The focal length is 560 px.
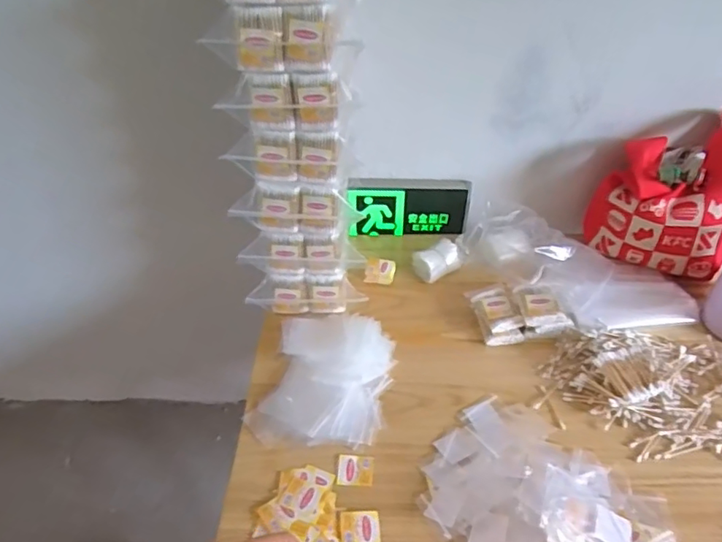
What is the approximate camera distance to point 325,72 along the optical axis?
668 mm

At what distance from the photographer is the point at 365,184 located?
3.200 ft

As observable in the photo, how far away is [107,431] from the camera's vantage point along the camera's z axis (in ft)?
4.33

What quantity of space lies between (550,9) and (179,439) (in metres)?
1.16

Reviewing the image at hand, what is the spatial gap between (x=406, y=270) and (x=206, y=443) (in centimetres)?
67.8

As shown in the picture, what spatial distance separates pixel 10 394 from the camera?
53.32 inches

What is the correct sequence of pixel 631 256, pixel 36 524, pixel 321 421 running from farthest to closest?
pixel 36 524 → pixel 631 256 → pixel 321 421

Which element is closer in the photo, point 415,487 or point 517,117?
point 415,487

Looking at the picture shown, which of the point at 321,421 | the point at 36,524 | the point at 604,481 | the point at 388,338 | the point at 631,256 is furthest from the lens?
the point at 36,524

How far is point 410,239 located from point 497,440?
1.580ft

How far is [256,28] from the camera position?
25.24 inches

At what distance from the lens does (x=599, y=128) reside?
91.8 centimetres

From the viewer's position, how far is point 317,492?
2.140 ft

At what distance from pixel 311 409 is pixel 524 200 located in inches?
21.08

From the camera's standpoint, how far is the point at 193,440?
1.30 meters

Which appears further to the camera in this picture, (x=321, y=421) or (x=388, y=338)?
(x=388, y=338)

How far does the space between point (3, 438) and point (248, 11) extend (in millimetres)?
1190

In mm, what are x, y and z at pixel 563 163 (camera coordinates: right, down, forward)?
(354, -188, 956)

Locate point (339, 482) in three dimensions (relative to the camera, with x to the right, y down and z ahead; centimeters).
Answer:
(-2.6, 25.1, 66.0)

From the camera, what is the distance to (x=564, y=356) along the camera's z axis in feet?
2.60

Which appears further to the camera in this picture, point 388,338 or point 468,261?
point 468,261

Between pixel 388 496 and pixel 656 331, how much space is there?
47.9 cm

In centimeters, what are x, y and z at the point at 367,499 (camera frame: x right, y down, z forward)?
(0.8, 26.6, 64.6)
